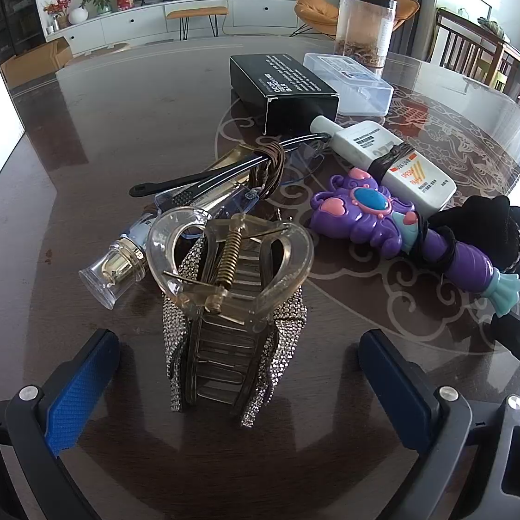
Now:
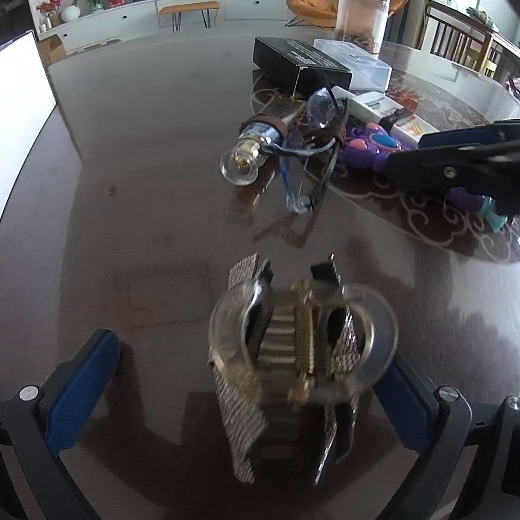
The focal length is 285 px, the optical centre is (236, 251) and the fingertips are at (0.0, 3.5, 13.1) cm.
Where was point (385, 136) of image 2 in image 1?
[373, 191]
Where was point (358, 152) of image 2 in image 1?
[332, 219]
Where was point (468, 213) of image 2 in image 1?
[467, 289]
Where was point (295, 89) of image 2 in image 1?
[266, 125]
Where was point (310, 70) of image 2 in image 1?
[282, 100]
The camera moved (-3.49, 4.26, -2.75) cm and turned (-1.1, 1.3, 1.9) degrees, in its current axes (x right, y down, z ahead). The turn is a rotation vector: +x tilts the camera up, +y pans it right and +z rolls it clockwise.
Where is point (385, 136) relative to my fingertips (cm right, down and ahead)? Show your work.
Match in image 1: (373, 191)
Lens distortion: too large to triangulate
Estimated depth: about 16.6 cm
Right of the camera: about 10.3 cm
Down from the camera: about -7.9 cm
From the fingertips = (right, down, depth) - fingertips = (10.3, -7.9, 16.6) - (0.0, 3.5, 13.1) = (10.3, -11.4, 3.5) cm
Between the fingers? no
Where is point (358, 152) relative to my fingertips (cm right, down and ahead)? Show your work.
Match in image 1: (332, 219)
Lens distortion: too large to triangulate
Estimated depth: about 16.0 cm
Right of the camera: about 7.7 cm
Down from the camera: about -6.2 cm
From the fingertips = (right, down, depth) - fingertips = (7.7, -6.2, 16.0) - (0.0, 3.5, 13.1) = (7.7, -9.7, 2.9) cm
Between the fingers? no
